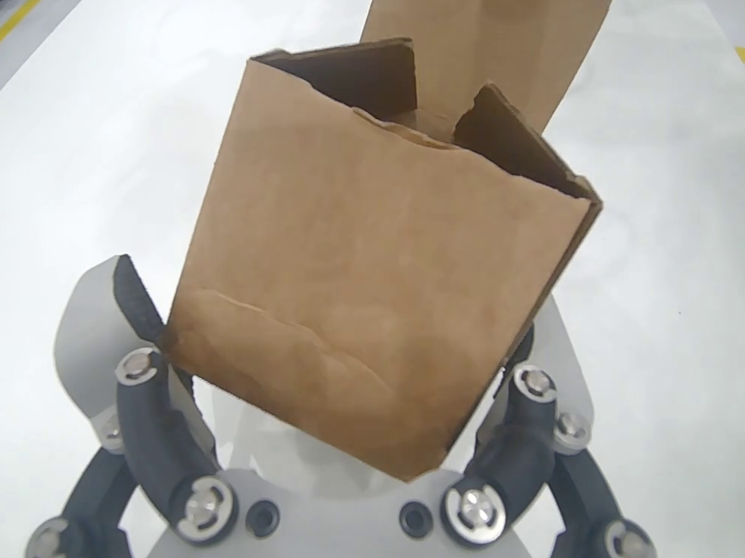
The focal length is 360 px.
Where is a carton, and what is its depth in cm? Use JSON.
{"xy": [390, 220], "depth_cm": 8.3}
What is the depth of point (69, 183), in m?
0.226
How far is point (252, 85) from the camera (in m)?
0.081
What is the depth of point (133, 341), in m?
0.088
